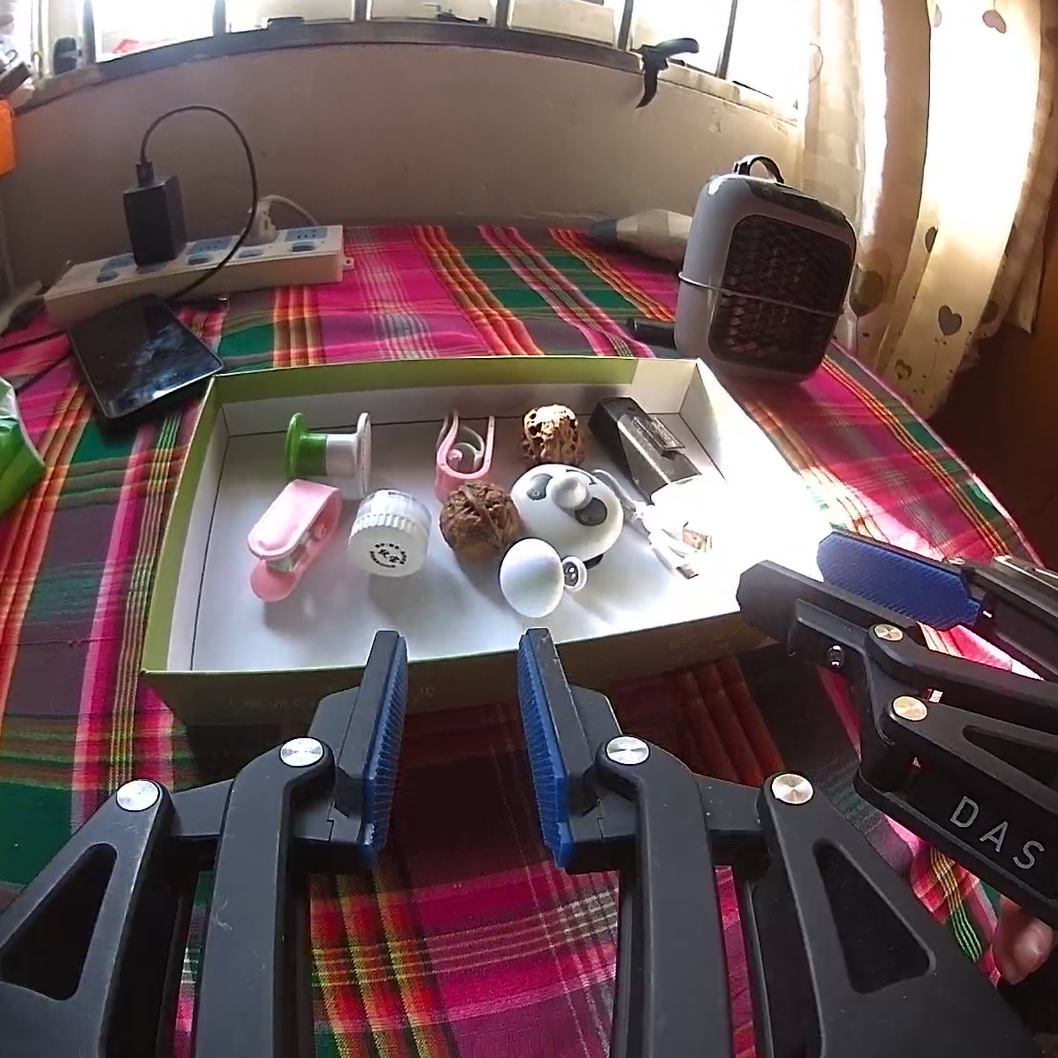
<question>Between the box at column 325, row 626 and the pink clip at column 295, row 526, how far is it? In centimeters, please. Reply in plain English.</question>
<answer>Going straight from the pink clip at column 295, row 526 to the box at column 325, row 626 covers 3.6 cm.</answer>
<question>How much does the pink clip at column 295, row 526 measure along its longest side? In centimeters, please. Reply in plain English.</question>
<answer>Judging from the image, the pink clip at column 295, row 526 is about 4.6 cm long.</answer>
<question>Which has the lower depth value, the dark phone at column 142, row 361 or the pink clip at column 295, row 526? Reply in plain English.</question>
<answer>From the camera's viewpoint, the closer of the dark phone at column 142, row 361 and the pink clip at column 295, row 526 is the pink clip.</answer>
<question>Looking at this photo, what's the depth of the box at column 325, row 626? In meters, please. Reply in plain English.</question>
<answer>Seen from the camera, the box at column 325, row 626 lies at a depth of 0.180 m.</answer>
